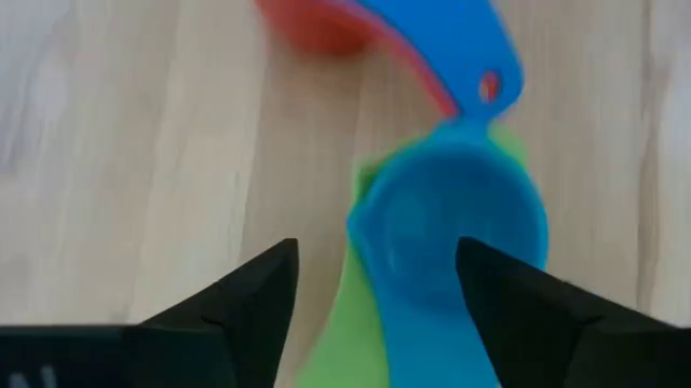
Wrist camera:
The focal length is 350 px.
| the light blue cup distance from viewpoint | 13cm |
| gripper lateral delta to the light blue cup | 3cm to the right |
